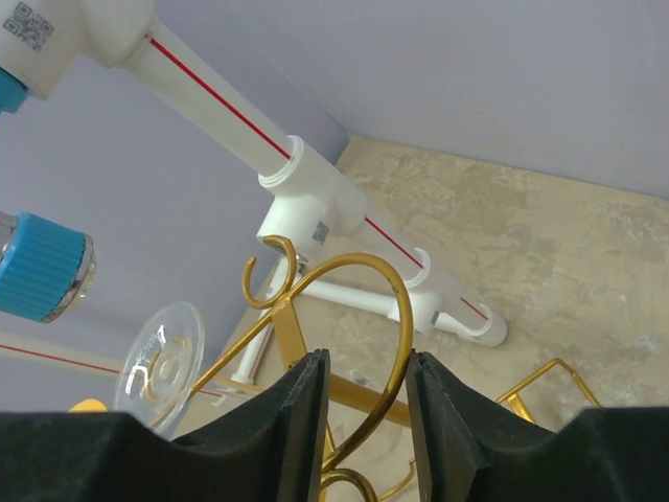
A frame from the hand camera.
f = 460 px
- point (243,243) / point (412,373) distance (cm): 67.4
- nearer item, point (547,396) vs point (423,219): point (547,396)
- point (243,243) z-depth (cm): 77.2
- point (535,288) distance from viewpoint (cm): 46.4
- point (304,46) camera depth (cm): 60.6
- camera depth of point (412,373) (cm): 12.1
